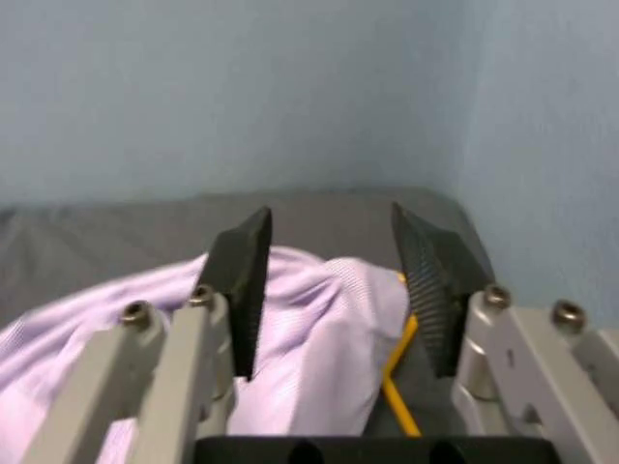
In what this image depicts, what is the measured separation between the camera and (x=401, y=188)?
532mm

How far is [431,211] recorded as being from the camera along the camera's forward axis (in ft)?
1.633

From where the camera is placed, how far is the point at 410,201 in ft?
1.671

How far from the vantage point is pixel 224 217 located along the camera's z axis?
0.518 m

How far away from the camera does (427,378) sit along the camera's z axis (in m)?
0.316

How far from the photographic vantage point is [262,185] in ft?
1.839

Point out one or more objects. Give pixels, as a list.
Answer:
- yellow rod [398,401]
